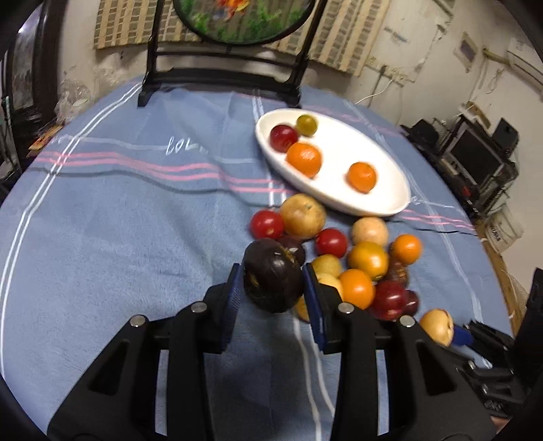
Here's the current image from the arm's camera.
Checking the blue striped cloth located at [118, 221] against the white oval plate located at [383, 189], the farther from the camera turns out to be the white oval plate.
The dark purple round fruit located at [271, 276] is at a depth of 4.0 inches.
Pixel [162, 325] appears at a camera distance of 2.7 inches.
